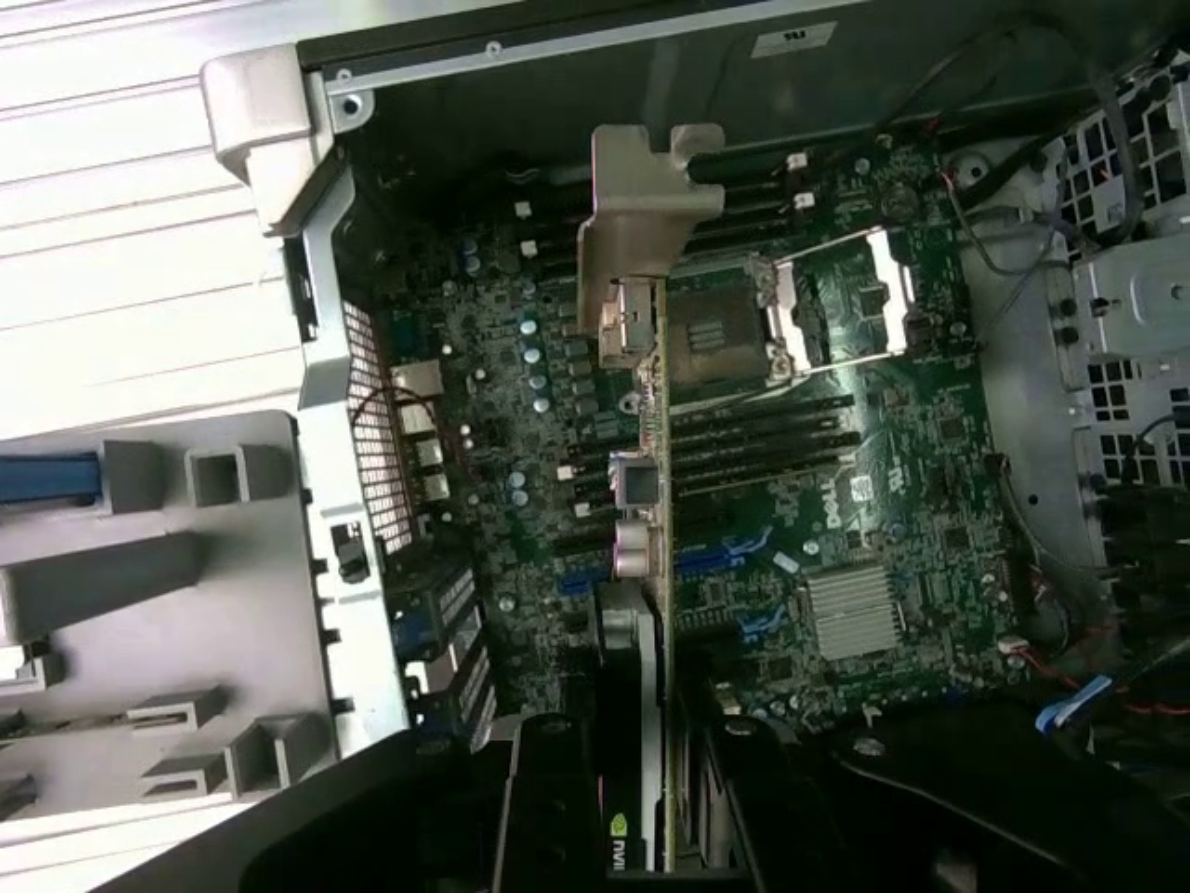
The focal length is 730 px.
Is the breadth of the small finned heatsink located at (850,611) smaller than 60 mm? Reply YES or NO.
YES.
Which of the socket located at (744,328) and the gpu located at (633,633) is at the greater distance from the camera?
The socket.
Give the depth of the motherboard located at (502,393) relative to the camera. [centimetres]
About 38.7 cm.
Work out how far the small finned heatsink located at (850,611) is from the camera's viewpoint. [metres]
About 0.387 m.
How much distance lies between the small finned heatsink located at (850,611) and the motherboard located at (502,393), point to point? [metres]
About 0.217 m.
